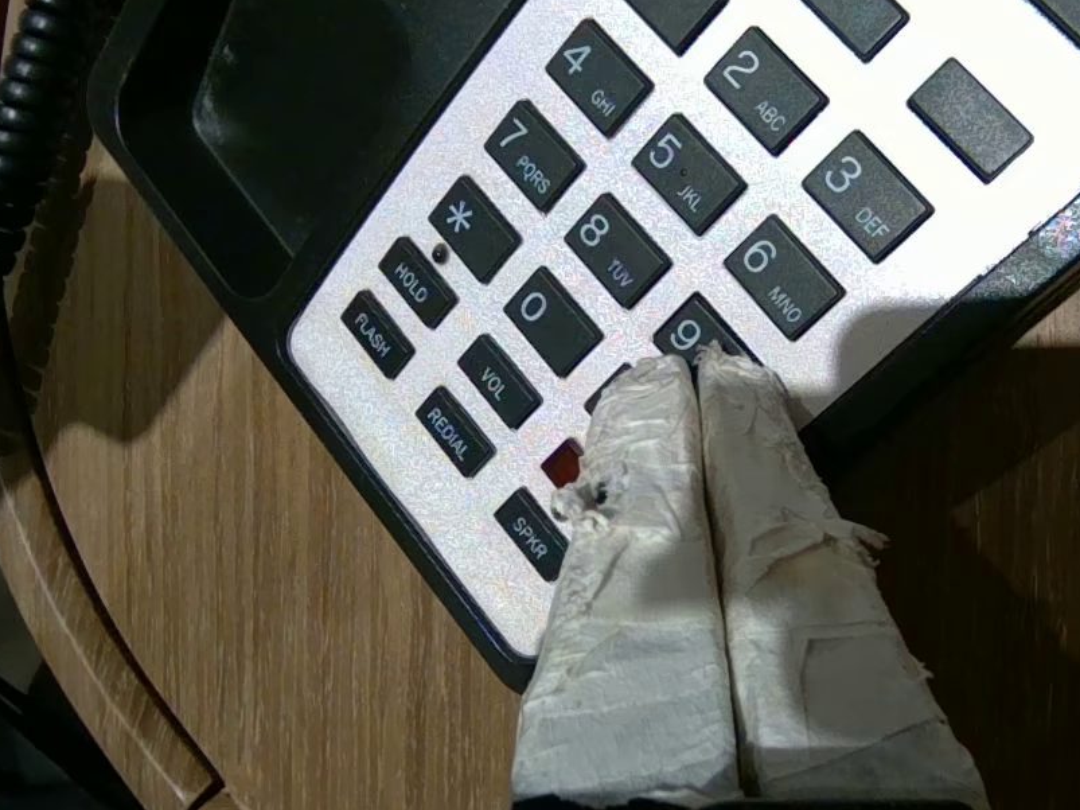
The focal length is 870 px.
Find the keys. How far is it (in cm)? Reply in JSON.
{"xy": [616, 248], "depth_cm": 12.4}
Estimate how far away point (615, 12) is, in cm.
11.9
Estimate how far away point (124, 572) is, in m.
0.220
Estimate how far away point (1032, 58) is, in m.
0.100
